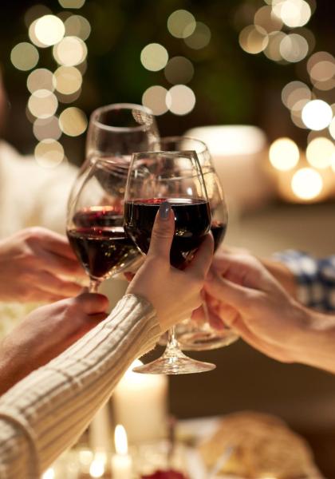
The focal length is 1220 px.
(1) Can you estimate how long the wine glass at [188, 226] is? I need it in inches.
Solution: My estimate is 8.5 in.
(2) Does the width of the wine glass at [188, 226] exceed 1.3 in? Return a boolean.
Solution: true
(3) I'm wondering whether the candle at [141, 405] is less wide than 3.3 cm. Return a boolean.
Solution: false
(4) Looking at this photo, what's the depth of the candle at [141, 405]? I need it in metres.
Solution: 1.652 m.
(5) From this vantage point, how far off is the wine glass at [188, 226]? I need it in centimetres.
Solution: It's 115.9 cm away.
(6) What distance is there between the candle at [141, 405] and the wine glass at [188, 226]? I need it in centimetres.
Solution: approx 54.9 cm
